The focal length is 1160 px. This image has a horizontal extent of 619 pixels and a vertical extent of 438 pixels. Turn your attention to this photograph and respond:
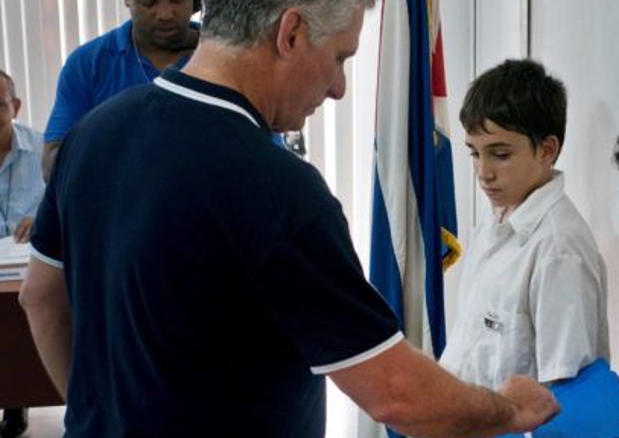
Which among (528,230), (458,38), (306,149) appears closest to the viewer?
(528,230)

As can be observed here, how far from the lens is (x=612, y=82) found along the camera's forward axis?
8.11ft

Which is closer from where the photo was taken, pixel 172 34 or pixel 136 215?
pixel 136 215

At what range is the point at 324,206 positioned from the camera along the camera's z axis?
1378 millimetres

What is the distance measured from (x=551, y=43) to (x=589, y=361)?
1.16 metres

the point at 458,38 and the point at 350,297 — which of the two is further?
the point at 458,38

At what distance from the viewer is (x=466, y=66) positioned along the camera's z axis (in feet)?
14.4

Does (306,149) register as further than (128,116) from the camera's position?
Yes

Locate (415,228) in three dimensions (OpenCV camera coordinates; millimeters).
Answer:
(233, 22, 2532)

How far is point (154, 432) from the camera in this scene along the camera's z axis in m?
1.47

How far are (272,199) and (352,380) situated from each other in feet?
0.79

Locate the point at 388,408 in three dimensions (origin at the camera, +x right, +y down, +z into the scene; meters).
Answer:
(0.10, 0.23, 1.42)

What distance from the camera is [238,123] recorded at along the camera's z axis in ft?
4.63

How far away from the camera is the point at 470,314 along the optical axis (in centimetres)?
232

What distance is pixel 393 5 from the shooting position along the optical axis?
2534 mm

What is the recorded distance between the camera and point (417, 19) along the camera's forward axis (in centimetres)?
253

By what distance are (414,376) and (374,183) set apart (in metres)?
1.16

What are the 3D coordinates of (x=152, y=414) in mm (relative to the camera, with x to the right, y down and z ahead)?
(-198, 247, 1457)

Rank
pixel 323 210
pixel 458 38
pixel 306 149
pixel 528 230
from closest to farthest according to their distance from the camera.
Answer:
pixel 323 210 < pixel 528 230 < pixel 458 38 < pixel 306 149

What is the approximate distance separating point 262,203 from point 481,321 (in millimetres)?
1016

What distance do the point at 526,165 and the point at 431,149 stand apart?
29 centimetres

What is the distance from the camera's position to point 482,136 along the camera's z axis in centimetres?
232

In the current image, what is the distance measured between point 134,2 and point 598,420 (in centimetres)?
194
